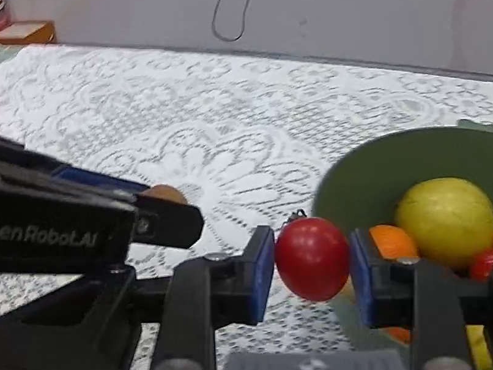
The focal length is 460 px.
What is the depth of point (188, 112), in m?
0.502
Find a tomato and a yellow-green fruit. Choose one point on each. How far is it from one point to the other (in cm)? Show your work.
Tomato: pixel (312, 246), depth: about 14.2 cm
Yellow-green fruit: pixel (448, 215), depth: about 27.6 cm
Gap in the image plane: about 8.6 cm
Depth gap = 27.6 - 14.2 = 13.4 cm
Total distance = sqrt(gap in the image plane^2 + depth gap^2) = sqrt(8.6^2 + 13.4^2) = 15.9 cm
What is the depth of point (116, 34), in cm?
180.2
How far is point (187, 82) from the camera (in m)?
0.566
